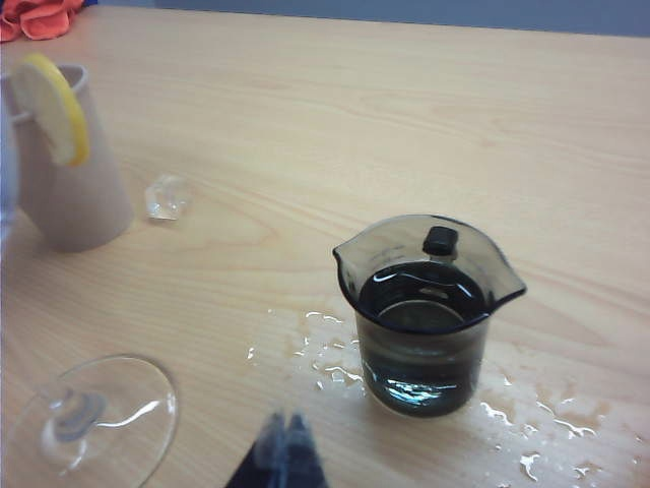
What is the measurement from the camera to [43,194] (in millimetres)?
254

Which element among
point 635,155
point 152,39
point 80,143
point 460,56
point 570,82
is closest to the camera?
point 80,143

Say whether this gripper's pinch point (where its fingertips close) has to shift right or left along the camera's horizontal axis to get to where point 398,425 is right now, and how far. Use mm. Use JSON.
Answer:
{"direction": "right", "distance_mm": 36}

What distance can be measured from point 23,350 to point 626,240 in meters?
0.319

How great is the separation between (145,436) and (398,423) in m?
0.105

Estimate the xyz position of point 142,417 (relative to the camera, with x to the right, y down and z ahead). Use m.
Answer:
(-0.081, 0.075, 0.199)

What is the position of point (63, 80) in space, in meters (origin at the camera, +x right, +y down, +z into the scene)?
(-0.125, -0.075, 0.216)

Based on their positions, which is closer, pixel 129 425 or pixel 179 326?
pixel 129 425

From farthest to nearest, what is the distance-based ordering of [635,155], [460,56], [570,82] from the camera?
[460,56] → [570,82] → [635,155]

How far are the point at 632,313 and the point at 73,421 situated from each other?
0.254 m

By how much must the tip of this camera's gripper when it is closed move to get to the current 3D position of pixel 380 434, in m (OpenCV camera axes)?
(0.029, 0.039, 0.088)

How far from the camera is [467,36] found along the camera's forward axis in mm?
490

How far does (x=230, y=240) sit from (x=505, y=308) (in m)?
0.161

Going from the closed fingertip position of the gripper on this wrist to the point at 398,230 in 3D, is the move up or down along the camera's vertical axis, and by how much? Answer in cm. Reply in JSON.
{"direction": "up", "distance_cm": 4.2}

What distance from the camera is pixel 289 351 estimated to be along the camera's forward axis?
218mm

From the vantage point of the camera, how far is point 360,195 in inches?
11.93

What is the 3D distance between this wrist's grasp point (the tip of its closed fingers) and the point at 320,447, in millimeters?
97

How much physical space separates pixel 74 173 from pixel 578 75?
393 millimetres

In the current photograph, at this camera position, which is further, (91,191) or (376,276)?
(91,191)

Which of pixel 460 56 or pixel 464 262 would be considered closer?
pixel 464 262

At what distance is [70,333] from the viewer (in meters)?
0.241

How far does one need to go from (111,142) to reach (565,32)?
452 mm

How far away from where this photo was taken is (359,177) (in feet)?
1.048

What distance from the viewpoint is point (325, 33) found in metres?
0.547

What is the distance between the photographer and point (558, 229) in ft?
0.853

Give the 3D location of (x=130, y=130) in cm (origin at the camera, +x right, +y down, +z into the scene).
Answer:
(-17.7, -9.9, 41.1)

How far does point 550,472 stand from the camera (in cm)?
16.6
